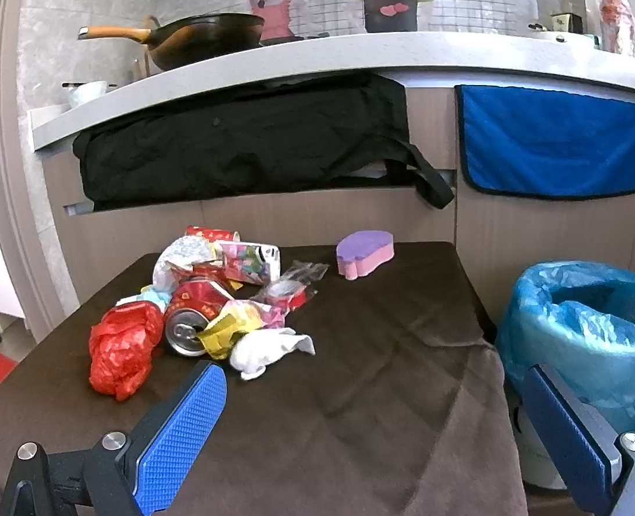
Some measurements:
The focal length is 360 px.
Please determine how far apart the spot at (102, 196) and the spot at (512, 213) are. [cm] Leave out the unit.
79.1
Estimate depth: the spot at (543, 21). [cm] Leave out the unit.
76.2
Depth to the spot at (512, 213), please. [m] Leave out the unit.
0.511
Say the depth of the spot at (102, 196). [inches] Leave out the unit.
26.0
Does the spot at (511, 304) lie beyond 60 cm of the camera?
no
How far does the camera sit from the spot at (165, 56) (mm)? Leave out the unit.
717
